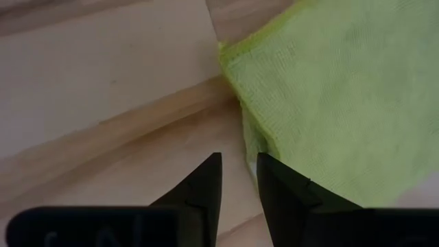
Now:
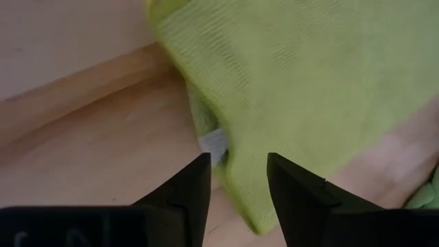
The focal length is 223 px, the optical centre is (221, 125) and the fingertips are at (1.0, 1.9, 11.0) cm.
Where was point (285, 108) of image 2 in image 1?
[333, 139]
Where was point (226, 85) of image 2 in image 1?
[279, 114]
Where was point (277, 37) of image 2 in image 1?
[327, 73]
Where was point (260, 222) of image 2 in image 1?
out of view
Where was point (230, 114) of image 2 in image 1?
[280, 141]
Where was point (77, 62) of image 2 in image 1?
[152, 93]
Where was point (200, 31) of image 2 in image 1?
[260, 67]
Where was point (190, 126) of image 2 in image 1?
[242, 153]
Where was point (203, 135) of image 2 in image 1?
[253, 161]
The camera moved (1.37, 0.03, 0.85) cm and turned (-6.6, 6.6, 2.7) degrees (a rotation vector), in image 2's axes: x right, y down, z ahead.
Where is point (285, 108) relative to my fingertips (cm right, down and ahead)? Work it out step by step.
Same point in image 1: (333, 139)
Lens distortion: small
Corrected for the turn = (333, 139) rotated by (6.6, -6.6, -2.7) degrees = (302, 109)
Shift in x = 302 - 285 = 17 px
Pixels from centre = 302 - 221 = 81 px
Depth = (focal length * move right - pixels from centre * move ahead) / shift = (223 * 1.37 - 81 * 0.85) / 17 = (305.51 - 68.85) / 17 = 236.66 / 17 = 13.9 cm
Right of the camera = (x - centre x) * depth / focal length = (285 - 221) * 13.9 / 223 = 4.0 cm
Down from the camera = (y - centre y) * depth / focal length = (108 - 125) * 13.9 / 223 = -1.1 cm
From the fingertips = (right, down, depth) - fingertips = (4.0, -1.1, 13.9) - (1.0, 1.9, 11.0) = (3.0, -3.0, 2.9) cm
Would the fingertips close on that exact spot? no
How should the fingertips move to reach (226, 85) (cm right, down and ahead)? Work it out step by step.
Same point in image 1: (279, 114)
Lens distortion: small
Corrected for the turn = (279, 114) rotated by (6.6, -6.6, -2.7) degrees = (252, 86)
Shift in x = 252 - 226 = 26 px
Pixels from centre = 252 - 221 = 31 px
Depth = (focal length * move right - pixels from centre * move ahead) / shift = (223 * 1.37 - 31 * 0.85) / 26 = (305.51 - 26.35) / 26 = 279.16 / 26 = 10.7 cm
Right of the camera = (x - centre x) * depth / focal length = (226 - 221) * 10.7 / 223 = 0.2 cm
Down from the camera = (y - centre y) * depth / focal length = (85 - 125) * 10.7 / 223 = -1.9 cm
From the fingertips = (right, down, depth) - fingertips = (0.2, -1.9, 10.7) - (1.0, 1.9, 11.0) = (-0.8, -3.8, -0.3) cm
Would the fingertips close on that exact spot? no
